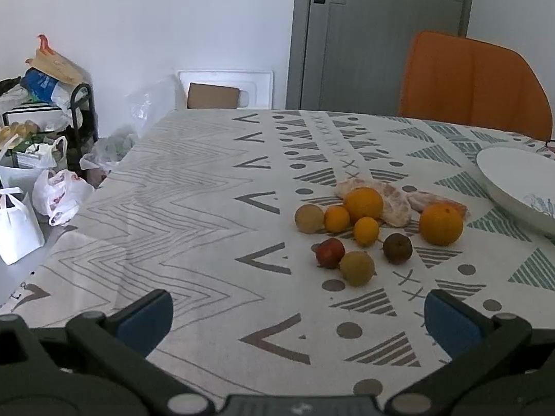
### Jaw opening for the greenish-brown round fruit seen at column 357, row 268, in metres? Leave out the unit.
0.028

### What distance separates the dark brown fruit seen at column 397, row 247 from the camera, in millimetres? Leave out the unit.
322

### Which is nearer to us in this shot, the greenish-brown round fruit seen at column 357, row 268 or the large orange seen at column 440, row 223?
greenish-brown round fruit

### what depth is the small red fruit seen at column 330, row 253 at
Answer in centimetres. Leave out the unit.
30.9

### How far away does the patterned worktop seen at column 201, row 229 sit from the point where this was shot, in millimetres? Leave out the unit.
341

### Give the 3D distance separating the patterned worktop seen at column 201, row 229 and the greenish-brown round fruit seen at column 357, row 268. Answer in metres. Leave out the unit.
0.145

